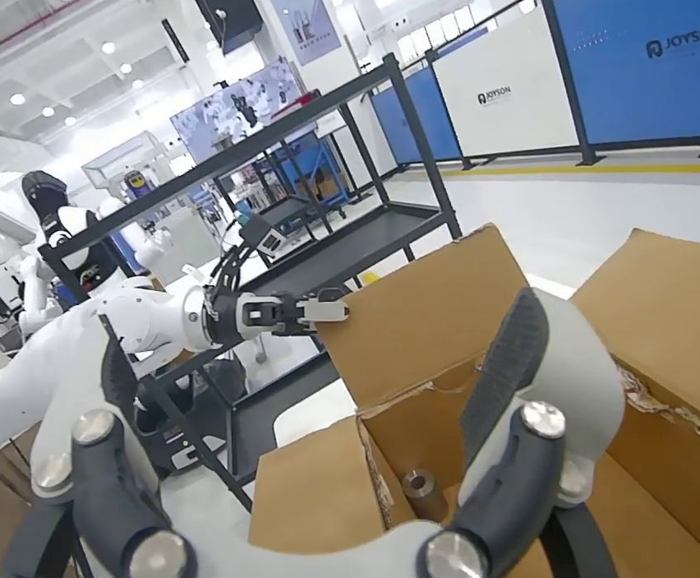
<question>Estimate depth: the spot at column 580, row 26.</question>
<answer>Around 7.3 feet.</answer>
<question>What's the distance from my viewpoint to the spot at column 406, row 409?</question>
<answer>That's 1.5 feet.</answer>
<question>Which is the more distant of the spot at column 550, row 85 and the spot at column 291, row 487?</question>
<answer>The spot at column 550, row 85.</answer>
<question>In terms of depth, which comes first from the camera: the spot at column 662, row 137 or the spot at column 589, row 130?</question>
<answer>Closer: the spot at column 662, row 137</answer>
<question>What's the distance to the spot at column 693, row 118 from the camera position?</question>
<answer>6.7 feet.</answer>
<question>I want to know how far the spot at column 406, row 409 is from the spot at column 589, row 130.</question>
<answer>Close to 9.3 feet.</answer>
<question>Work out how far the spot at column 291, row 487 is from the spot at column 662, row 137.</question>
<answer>Roughly 9.2 feet in a straight line.</answer>
